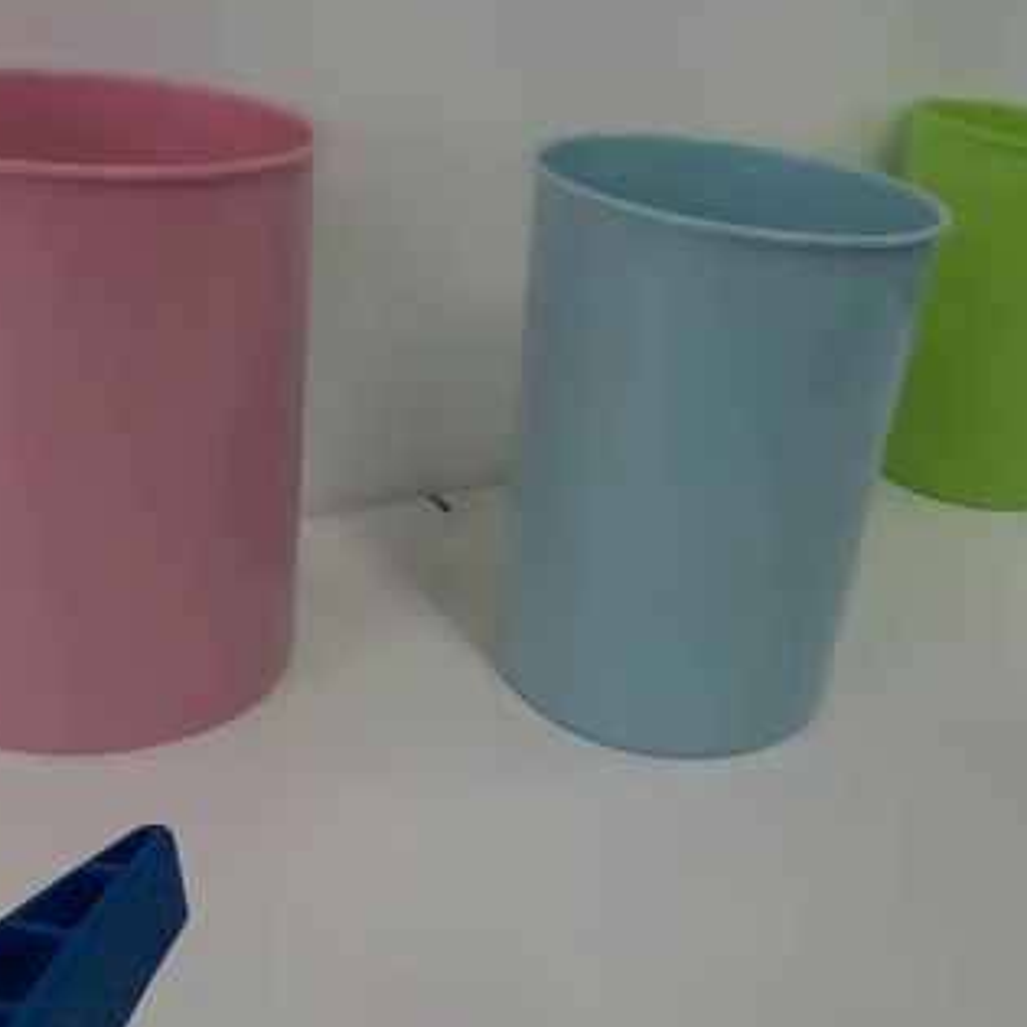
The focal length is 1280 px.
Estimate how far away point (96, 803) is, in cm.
46.4
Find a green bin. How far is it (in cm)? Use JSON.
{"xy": [1022, 295], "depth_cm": 74.5}
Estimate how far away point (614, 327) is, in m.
0.46
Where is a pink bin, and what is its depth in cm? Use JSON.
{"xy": [92, 405], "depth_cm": 43.1}
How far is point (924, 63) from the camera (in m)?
0.79
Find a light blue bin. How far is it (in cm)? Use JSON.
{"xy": [709, 441], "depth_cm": 46.9}
